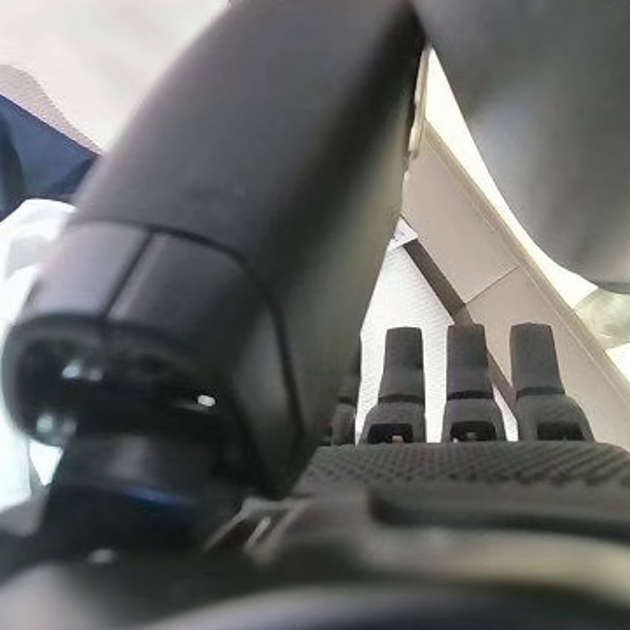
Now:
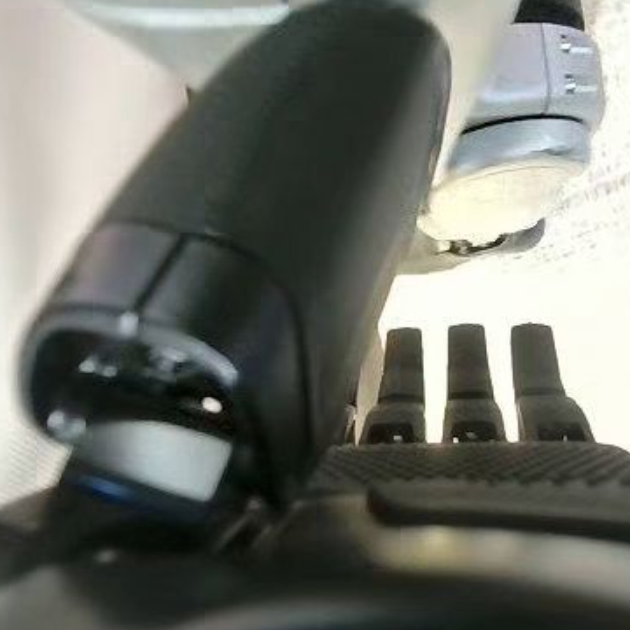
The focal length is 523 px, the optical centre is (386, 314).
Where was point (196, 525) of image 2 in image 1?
on the gripper
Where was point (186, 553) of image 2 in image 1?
on the gripper
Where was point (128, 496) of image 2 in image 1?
on the gripper
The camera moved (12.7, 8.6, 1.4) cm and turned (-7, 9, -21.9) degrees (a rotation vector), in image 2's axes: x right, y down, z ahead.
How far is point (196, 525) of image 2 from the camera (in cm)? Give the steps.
Match in image 1: it moves with the camera, so can't triangulate
Depth by eye ≈ 5.1 cm
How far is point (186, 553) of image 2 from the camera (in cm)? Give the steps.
Match in image 1: it moves with the camera, so can't triangulate
Depth by eye ≈ 5.0 cm
